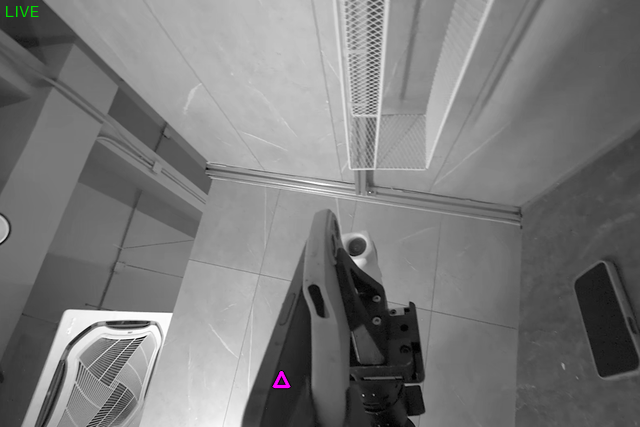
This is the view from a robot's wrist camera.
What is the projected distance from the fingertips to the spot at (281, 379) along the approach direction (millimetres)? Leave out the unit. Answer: 8
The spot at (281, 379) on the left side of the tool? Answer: Yes
